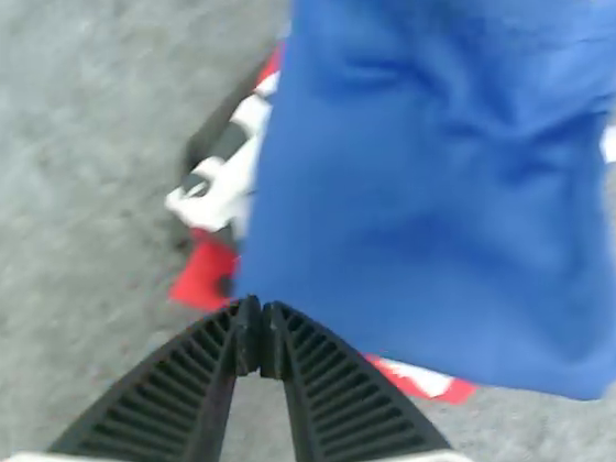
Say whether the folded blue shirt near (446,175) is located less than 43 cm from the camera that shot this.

yep

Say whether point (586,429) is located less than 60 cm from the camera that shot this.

yep

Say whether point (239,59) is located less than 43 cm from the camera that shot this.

yep

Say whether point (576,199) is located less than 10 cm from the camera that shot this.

nope

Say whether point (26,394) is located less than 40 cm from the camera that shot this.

yep

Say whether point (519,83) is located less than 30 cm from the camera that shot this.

yep

